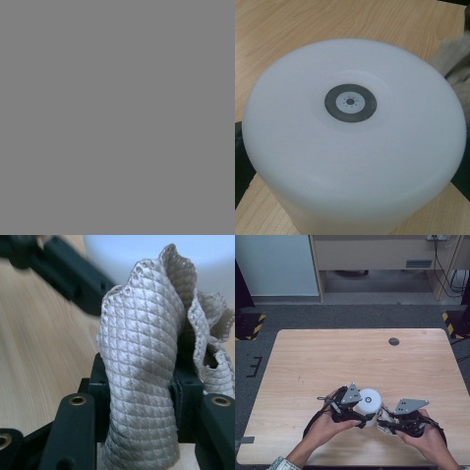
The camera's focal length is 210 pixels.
Depth check: which is nearer the camera, the spot at pixel (394, 111) or the spot at pixel (257, 194)? -> the spot at pixel (394, 111)
Say whether the cylinder at (352, 142) is located less than 1 inch from the camera that shot this. True or false? -> false
How far is the spot at pixel (425, 68) from where the picture was taken? In inches, please. Roughly is fine. -> 3 inches
Camera-to-spot at pixel (352, 48) range? In inches, please. Roughly is fine. -> 3 inches
Is it more than 1.9 inches from the camera to the spot at pixel (469, 140)? True or false? -> true
